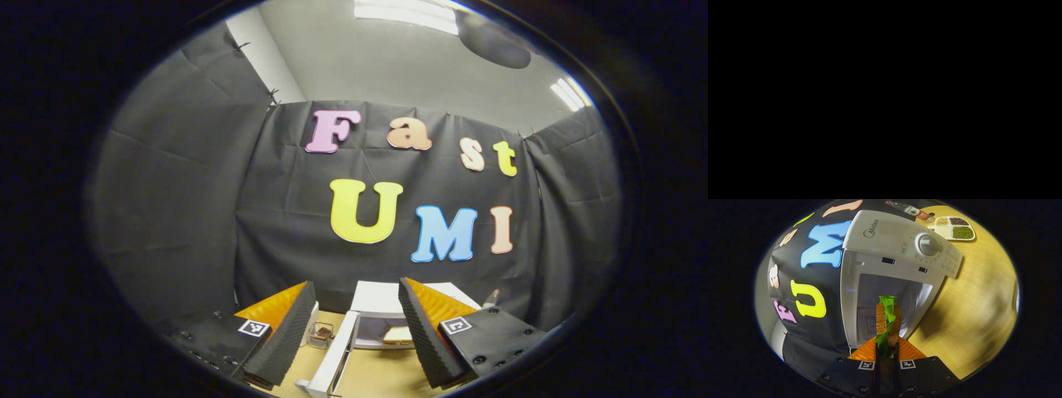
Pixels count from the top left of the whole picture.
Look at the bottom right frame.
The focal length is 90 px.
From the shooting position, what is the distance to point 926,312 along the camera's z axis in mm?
279

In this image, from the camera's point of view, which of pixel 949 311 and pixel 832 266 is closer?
pixel 949 311

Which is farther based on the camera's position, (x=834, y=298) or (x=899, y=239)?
(x=834, y=298)

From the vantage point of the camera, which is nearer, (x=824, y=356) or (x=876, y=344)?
(x=876, y=344)

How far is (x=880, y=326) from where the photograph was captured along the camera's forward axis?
111 millimetres

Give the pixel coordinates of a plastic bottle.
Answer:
(910, 210)

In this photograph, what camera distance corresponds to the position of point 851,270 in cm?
11.0

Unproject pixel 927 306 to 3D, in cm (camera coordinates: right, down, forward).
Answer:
(12.6, 2.0, 24.3)

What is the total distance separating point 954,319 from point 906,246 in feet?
0.714

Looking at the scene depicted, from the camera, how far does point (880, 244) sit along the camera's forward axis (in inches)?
3.21

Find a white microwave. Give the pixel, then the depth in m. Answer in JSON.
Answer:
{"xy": [885, 235], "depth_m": 0.071}

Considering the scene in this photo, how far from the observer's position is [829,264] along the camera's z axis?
1.211 ft

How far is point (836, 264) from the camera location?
37.9 cm

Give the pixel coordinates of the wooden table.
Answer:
[973, 292]

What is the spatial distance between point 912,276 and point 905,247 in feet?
0.228

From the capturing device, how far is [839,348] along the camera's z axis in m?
0.580

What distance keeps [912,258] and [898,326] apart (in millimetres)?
107

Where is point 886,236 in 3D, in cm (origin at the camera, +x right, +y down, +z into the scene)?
(0.1, -7.9, 7.3)

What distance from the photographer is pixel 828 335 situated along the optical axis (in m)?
0.547

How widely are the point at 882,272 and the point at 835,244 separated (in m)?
0.416
